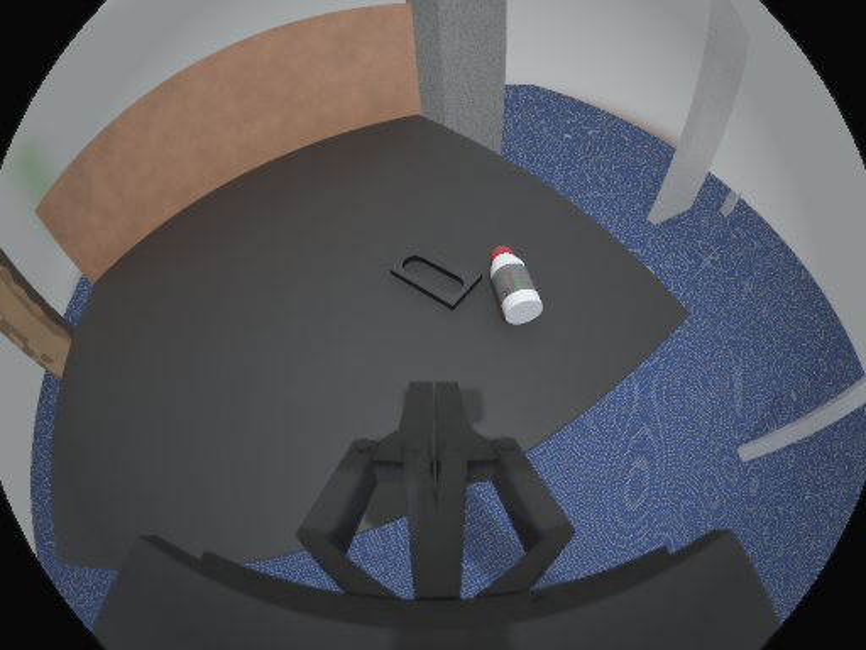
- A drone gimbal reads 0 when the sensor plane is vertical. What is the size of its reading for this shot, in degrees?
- 57°
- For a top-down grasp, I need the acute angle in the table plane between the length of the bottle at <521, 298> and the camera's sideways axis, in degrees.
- 82°
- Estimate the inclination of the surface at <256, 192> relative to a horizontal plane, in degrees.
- 0°
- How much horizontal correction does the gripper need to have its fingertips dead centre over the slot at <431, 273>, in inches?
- 8 inches
